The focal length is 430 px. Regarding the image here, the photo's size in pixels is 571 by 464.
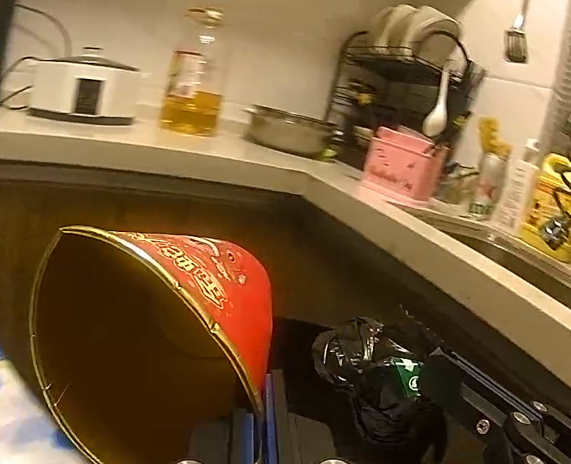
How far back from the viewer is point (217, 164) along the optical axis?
2.582 feet

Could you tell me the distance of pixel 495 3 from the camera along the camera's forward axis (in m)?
1.102

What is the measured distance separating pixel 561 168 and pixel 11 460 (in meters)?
1.100

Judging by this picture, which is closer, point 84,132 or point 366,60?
point 84,132

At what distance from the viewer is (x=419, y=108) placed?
3.708ft

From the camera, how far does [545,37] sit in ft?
3.130

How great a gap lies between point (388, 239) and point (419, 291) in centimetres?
8.7

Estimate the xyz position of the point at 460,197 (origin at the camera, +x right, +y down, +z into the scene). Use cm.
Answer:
(50.1, -10.6, 117.9)

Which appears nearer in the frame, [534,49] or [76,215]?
[76,215]

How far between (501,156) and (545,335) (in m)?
0.768

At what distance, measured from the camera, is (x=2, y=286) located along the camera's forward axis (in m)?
0.690

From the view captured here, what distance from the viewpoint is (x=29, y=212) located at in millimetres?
678

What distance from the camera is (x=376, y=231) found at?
2.123ft

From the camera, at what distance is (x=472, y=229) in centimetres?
94.2

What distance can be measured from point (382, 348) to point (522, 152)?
1.061 metres

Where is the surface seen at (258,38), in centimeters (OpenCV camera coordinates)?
(-7.8, -61.7, 128.9)

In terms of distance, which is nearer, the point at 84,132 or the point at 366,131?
the point at 84,132

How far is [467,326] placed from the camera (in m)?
0.506

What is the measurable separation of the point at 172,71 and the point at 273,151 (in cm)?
33.8

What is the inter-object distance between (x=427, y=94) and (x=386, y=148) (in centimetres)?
36.3

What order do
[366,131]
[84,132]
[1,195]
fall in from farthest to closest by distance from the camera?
1. [366,131]
2. [84,132]
3. [1,195]

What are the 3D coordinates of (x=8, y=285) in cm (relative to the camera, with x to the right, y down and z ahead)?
(-51.9, 8.8, 69.5)

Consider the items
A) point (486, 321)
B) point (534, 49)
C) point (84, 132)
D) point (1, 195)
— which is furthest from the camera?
point (534, 49)
